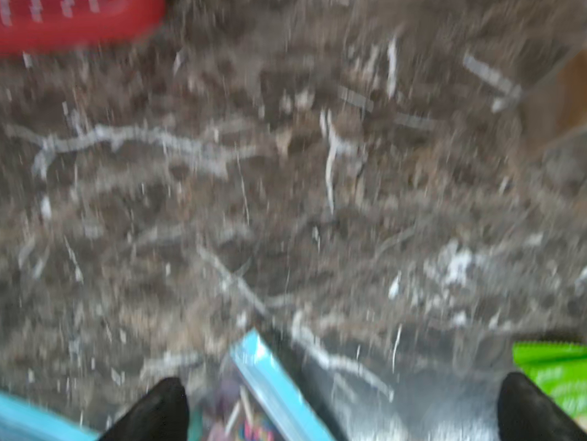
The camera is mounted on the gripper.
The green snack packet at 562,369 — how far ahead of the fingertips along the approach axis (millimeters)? Around 96 mm forward.
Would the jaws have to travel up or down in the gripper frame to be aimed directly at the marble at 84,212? Go down.
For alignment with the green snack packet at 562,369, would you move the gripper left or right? Looks like right.
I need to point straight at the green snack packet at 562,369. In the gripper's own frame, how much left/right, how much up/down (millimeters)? Move 136 mm right and 110 mm down.
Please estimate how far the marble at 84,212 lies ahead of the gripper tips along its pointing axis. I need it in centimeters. Close to 18.5 cm.
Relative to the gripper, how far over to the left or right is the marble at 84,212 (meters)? That's 0.202 m left.
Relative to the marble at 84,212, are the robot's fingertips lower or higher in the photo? In the photo, the robot's fingertips appear lower than the marble at 84,212.
